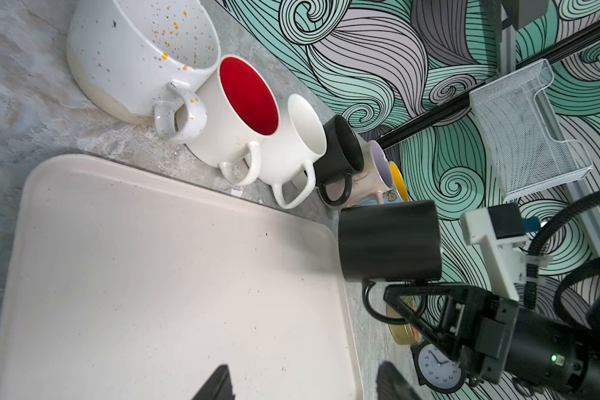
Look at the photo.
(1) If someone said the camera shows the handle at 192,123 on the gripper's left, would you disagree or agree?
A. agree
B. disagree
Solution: A
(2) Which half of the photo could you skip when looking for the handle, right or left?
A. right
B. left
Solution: A
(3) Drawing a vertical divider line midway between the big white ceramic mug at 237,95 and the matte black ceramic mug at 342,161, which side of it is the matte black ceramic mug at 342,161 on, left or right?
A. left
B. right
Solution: B
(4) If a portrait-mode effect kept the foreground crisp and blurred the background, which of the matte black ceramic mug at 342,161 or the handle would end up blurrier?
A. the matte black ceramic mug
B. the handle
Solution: A
